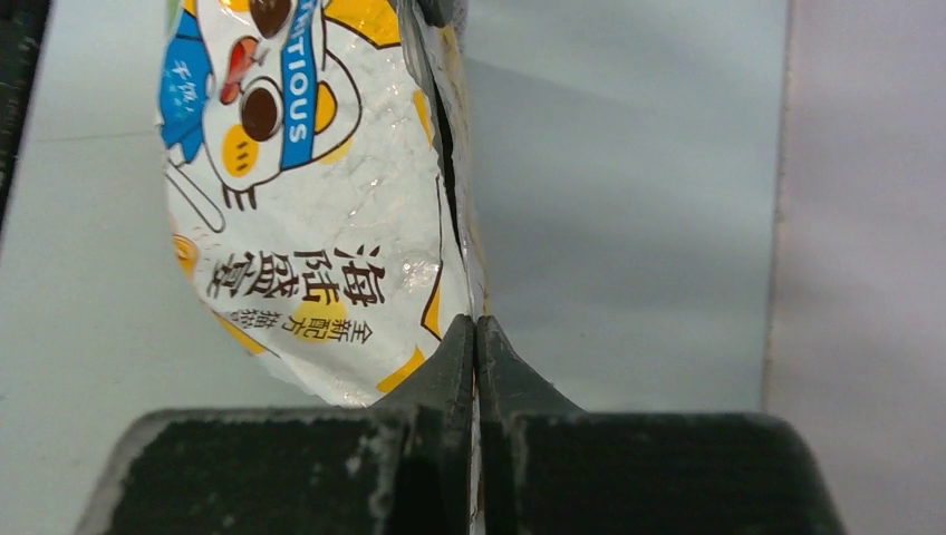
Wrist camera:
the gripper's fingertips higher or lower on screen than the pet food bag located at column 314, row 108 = lower
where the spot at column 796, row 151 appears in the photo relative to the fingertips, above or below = above
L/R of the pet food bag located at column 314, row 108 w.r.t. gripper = left
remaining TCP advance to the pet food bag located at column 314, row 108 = 3 in
